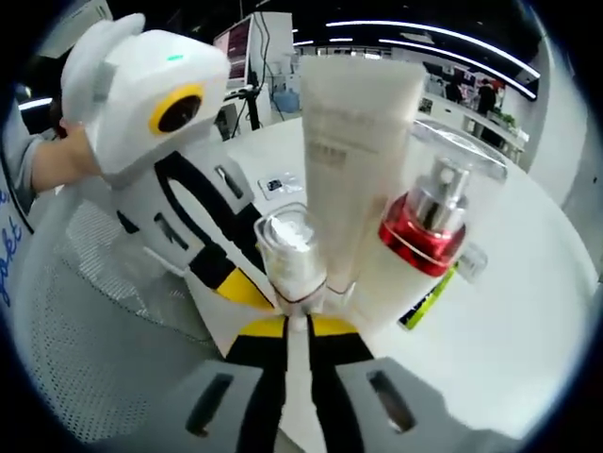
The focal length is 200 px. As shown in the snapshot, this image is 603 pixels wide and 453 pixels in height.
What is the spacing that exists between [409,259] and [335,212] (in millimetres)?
46

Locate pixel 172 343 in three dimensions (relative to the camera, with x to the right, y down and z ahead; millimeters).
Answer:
(-130, 122, 145)

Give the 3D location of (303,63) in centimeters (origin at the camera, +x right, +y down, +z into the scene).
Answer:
(0.2, -7.5, 6.9)

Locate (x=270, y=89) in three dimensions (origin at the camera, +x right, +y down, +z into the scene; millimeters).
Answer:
(-584, -2753, 3292)

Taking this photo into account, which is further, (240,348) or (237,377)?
(240,348)

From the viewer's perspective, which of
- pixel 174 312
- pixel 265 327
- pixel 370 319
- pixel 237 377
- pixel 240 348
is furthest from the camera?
pixel 174 312

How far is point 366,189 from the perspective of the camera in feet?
0.27

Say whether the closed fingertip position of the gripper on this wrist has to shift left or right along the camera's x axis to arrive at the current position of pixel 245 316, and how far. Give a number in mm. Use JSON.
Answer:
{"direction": "left", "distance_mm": 63}

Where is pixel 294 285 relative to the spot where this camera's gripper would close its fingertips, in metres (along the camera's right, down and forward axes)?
(-0.014, -0.025, -0.029)

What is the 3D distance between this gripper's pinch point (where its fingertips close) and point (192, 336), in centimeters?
13.3

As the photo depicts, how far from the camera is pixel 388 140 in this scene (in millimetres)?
64

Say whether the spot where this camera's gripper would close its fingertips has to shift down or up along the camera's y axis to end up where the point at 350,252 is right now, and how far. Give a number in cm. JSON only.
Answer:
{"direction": "up", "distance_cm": 4.0}

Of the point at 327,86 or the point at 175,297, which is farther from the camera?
the point at 175,297

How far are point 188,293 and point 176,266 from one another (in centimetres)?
12.4

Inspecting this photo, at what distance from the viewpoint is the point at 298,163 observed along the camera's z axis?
360 mm

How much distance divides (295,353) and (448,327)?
0.15 meters

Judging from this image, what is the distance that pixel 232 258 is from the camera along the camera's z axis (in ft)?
0.72

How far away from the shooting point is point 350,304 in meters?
0.13

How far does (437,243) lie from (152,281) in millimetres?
283

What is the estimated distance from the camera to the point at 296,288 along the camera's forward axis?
100 millimetres

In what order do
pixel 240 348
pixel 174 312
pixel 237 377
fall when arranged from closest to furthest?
pixel 237 377 < pixel 240 348 < pixel 174 312

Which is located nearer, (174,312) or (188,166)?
(188,166)

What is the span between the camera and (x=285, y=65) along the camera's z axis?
2.85m

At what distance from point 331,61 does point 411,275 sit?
0.09 meters

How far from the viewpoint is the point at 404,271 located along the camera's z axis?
0.238ft

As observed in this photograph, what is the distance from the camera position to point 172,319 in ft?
0.54

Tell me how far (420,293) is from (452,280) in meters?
0.16
